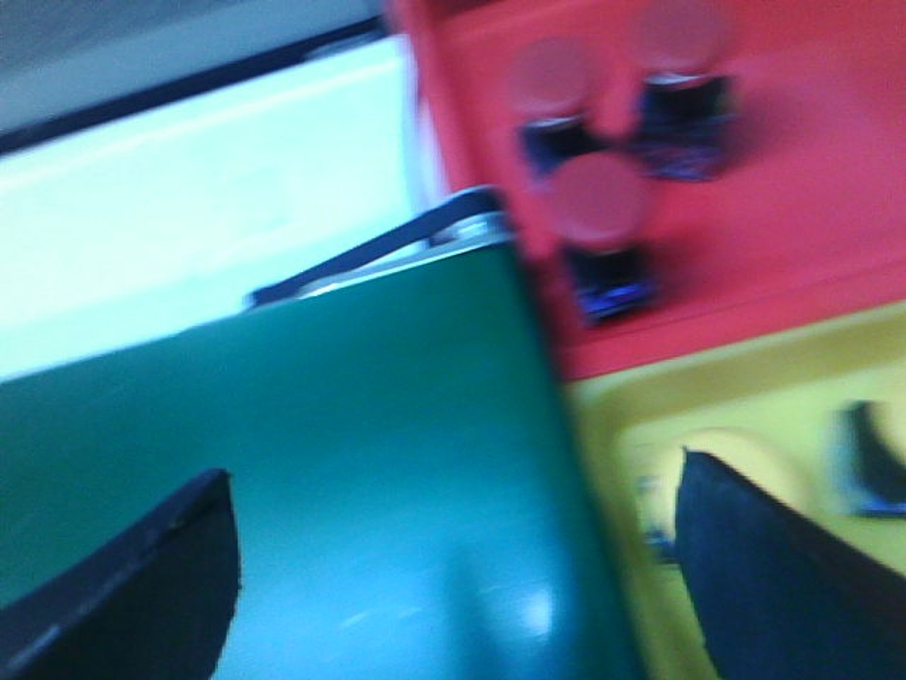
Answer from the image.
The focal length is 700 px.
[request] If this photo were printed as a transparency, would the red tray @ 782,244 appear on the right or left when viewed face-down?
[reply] Left
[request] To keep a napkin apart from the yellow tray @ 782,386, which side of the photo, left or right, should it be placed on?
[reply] Left
